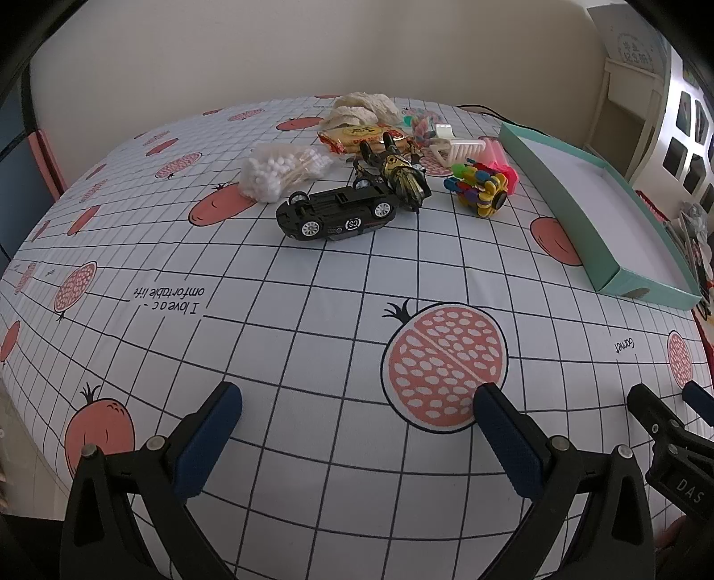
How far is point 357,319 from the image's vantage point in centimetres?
13.9

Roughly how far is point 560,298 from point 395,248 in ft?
0.390

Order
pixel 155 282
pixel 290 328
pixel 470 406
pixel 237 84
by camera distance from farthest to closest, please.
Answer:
pixel 237 84 → pixel 155 282 → pixel 290 328 → pixel 470 406

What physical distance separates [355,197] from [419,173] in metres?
0.051

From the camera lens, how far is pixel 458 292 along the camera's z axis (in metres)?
0.149

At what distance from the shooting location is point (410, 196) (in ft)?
0.547

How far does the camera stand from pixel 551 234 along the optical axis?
0.185 meters

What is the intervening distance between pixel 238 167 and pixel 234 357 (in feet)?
0.732

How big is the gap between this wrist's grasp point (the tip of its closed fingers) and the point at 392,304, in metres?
0.043

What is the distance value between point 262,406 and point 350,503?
0.057m

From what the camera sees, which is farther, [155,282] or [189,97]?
[189,97]

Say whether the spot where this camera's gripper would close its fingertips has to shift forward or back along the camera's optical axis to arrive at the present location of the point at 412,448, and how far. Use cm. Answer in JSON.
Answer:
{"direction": "back", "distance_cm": 2.8}

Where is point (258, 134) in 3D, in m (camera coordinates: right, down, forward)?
(-0.137, -0.243, 0.314)

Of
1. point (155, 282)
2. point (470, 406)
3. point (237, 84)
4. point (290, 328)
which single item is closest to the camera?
point (470, 406)

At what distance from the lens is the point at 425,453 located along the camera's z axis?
0.330ft

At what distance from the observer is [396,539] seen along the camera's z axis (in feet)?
0.259

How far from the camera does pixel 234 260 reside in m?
0.165

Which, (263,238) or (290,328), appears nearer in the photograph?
(290,328)

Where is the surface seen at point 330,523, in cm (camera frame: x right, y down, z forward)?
(-1.0, 8.6, 8.4)

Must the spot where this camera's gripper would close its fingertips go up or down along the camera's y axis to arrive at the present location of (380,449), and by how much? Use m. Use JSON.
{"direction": "down", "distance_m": 0.024}

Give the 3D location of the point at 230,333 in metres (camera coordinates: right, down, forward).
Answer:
(-0.066, 0.014, 0.134)

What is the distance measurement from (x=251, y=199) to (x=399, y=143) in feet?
0.515

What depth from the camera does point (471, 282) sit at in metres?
0.154

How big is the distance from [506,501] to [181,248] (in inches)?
9.99

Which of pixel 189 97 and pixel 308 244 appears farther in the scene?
pixel 189 97

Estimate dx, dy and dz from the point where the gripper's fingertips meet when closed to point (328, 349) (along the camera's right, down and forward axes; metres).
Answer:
(-0.013, -0.014, -0.001)

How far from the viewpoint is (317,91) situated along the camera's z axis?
1.657 ft
